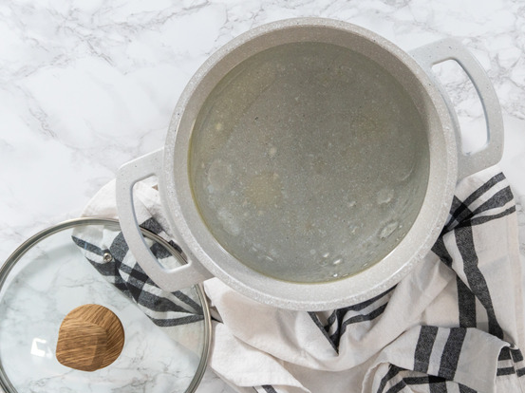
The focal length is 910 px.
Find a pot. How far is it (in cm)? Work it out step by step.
Pixel: (310, 163)
Opposite edges: (125, 237), (493, 92)
Apparent size = sqrt((493 - 125)^2 + (237 - 92)^2) = 396 px
Real size: about 35.8 cm
Distance from the camera = focal length * real size / apparent size = 910 * 35.8 / 396 = 82.3 cm
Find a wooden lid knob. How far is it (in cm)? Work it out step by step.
Pixel: (89, 338)
Opposite edges: (58, 361), (119, 318)
Apparent size = sqrt((119 - 58)^2 + (361 - 318)^2) = 75 px
Real size: about 7.2 cm
Distance from the camera = focal length * real size / apparent size = 910 * 7.2 / 75 = 87.4 cm
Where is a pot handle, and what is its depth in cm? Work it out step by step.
Pixel: (136, 235)
Opposite edges: (123, 164), (175, 290)
Apparent size = sqrt((175 - 123)^2 + (290 - 164)^2) = 136 px
Real size: about 12.0 cm
Distance from the camera = focal length * real size / apparent size = 910 * 12.0 / 136 = 80.3 cm
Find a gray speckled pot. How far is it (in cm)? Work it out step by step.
Pixel: (373, 274)
Opposite edges: (128, 240), (493, 95)
Apparent size = sqrt((493 - 128)^2 + (240 - 95)^2) = 393 px
Real size: about 34.4 cm
Distance from the camera = focal length * real size / apparent size = 910 * 34.4 / 393 = 79.7 cm
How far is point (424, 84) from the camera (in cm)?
77.0
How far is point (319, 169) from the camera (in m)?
0.832
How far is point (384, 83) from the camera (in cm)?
80.9
